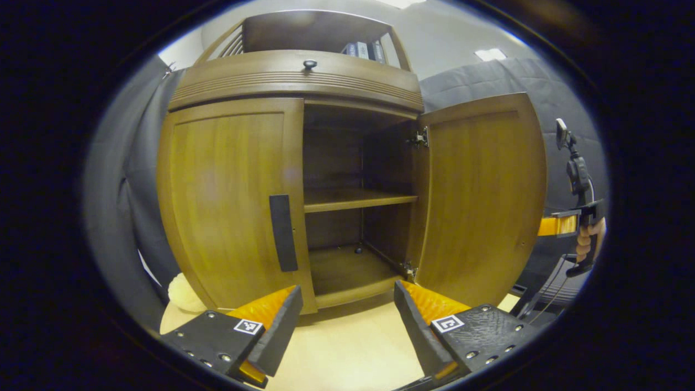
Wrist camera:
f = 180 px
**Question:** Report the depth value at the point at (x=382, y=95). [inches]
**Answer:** 9 in

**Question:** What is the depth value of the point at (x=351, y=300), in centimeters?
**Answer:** 31 cm

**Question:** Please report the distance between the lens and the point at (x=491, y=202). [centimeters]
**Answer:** 18 cm

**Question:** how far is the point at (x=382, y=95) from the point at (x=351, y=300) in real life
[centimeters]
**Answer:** 44 cm

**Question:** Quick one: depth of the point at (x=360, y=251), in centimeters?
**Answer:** 54 cm

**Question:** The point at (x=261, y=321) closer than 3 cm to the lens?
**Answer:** no

